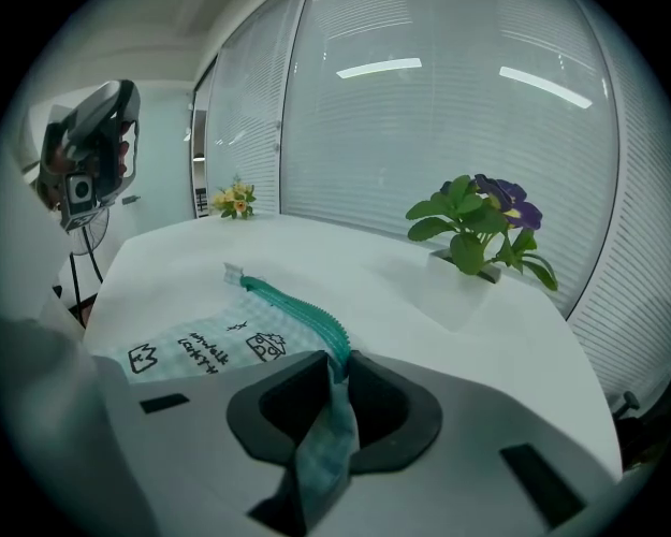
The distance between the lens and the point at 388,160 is 38.5 cm.
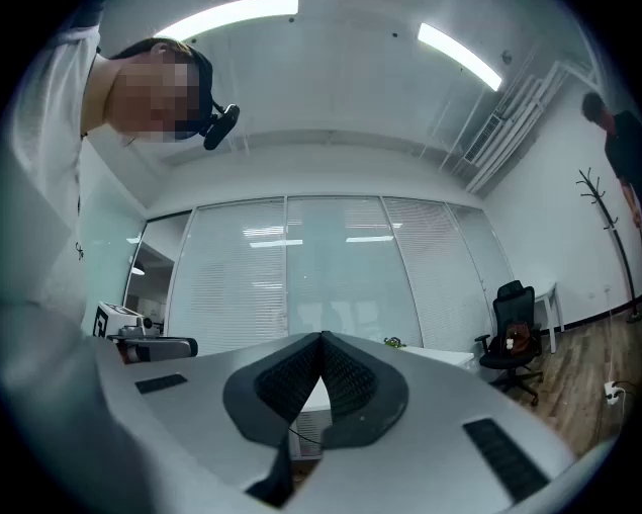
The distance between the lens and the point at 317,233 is 137.9 cm.
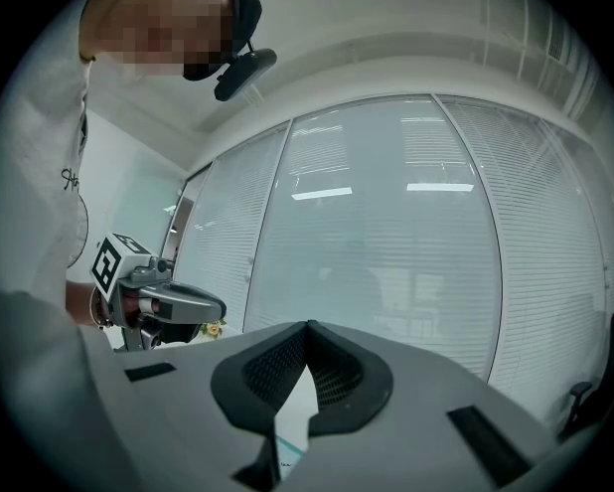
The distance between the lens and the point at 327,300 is 56.0 cm.
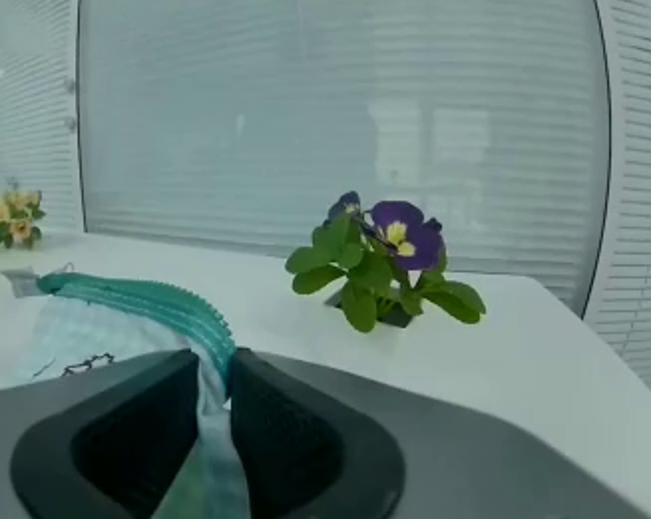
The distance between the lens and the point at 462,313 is 19.9 cm.
